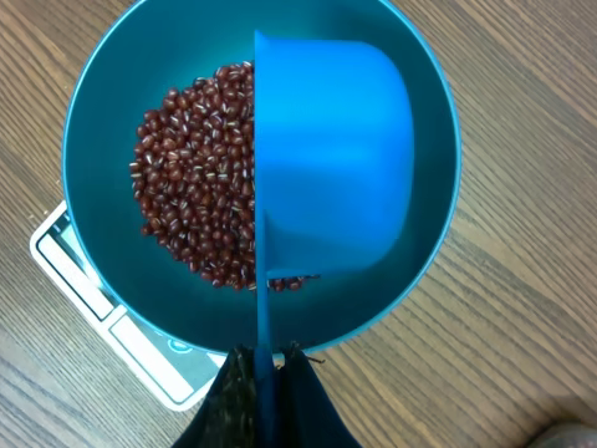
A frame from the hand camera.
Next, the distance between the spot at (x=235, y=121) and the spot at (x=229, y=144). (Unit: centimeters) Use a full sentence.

The distance of the spot at (x=235, y=121) from the spot at (x=229, y=144) is about 1.3 cm.

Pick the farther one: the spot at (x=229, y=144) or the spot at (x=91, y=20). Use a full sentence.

Comparing the spot at (x=91, y=20) and the spot at (x=229, y=144), the more distant object is the spot at (x=91, y=20).

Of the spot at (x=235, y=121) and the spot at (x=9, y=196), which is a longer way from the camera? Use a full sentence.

Between the spot at (x=235, y=121) and the spot at (x=9, y=196), the object deeper in the scene is the spot at (x=9, y=196).

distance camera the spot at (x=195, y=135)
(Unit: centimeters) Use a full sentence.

From where the picture was taken, the spot at (x=195, y=135) is about 21.3 cm away.

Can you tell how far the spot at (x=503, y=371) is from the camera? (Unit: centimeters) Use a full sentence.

The estimated depth of the spot at (x=503, y=371) from the camera is 27.1 cm.

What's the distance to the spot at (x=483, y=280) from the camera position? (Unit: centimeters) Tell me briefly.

The camera depth at the spot at (x=483, y=280) is 27.1 cm.

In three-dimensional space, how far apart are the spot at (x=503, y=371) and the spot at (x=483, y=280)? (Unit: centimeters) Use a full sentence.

The actual distance between the spot at (x=503, y=371) and the spot at (x=483, y=280) is close to 6.1 cm.

